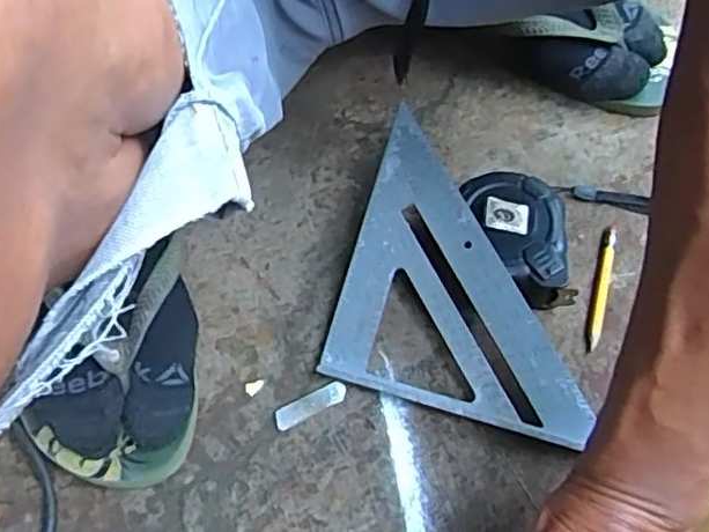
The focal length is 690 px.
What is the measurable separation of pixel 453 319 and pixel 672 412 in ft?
0.54

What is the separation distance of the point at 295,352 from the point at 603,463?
20.9cm

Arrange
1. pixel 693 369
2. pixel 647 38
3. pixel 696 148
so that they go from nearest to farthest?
pixel 696 148 < pixel 693 369 < pixel 647 38

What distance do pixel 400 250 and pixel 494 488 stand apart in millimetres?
151

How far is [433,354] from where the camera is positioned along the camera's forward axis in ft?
1.42

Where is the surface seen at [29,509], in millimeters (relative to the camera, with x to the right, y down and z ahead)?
(-186, 139, 403)

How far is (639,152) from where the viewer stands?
499 mm

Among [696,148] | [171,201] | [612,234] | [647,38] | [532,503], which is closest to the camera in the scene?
[171,201]

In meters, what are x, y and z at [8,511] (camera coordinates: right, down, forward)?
(-0.197, 0.140, 0.402)

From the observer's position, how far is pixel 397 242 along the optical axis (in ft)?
1.42

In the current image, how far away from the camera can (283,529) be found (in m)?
0.39

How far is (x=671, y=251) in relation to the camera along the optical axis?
254 mm

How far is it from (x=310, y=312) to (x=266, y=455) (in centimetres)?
9.5

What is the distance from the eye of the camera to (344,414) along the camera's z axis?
16.53 inches

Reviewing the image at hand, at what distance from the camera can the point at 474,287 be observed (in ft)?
1.38

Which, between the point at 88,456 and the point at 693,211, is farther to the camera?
the point at 88,456

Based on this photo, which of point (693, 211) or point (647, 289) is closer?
point (693, 211)

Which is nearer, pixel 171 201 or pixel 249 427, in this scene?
pixel 171 201

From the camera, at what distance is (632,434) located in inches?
11.00

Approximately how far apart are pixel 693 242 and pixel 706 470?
0.10 m

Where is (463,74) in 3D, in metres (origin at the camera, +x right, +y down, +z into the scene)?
(0.085, -0.150, 0.541)

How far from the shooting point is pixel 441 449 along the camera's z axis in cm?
40.6

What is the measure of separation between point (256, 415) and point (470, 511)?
5.41 inches
